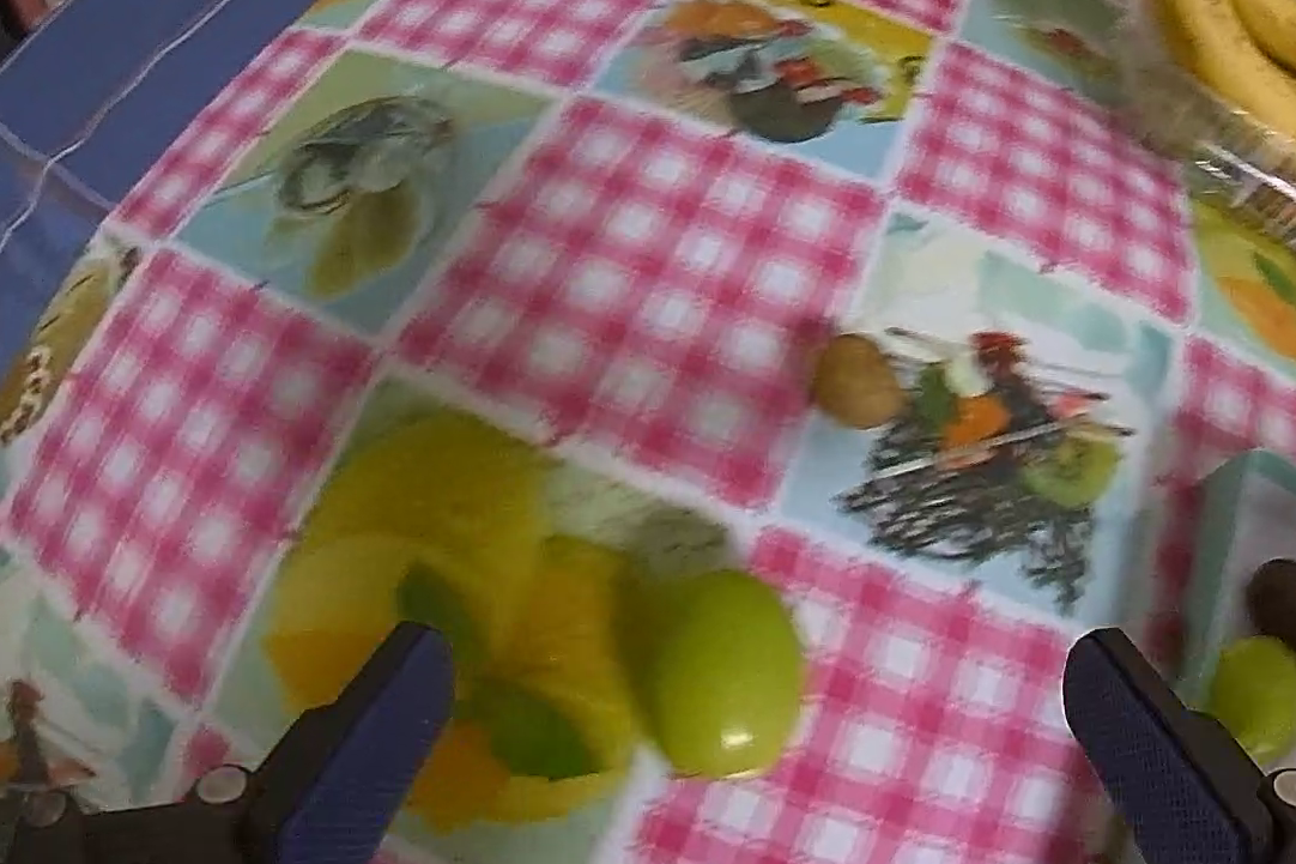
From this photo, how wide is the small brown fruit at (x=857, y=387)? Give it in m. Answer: 0.022 m
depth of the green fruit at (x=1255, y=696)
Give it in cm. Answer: 14.2 cm
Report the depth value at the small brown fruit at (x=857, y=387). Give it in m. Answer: 0.188 m
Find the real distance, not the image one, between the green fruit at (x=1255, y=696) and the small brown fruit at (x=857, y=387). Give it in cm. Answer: 13.4 cm
